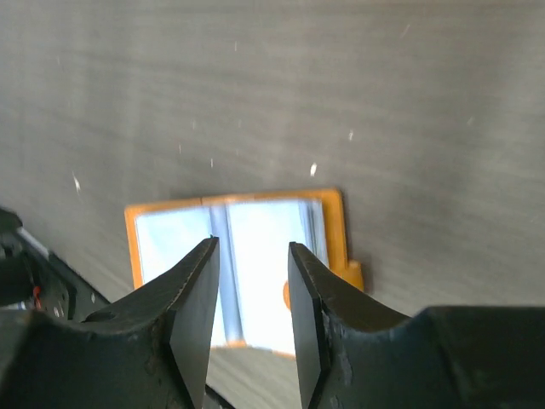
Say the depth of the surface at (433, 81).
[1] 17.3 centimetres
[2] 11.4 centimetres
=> 1
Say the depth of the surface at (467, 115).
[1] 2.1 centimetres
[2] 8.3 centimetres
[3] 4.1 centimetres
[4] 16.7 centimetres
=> 4
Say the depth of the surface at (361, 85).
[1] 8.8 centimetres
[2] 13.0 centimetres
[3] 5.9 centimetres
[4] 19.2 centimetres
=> 4
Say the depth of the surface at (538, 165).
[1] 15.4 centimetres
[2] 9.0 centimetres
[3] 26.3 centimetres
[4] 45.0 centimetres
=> 1
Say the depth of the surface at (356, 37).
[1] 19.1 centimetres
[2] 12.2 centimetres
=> 1
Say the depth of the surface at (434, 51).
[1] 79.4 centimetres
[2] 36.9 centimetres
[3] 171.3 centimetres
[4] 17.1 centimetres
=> 4
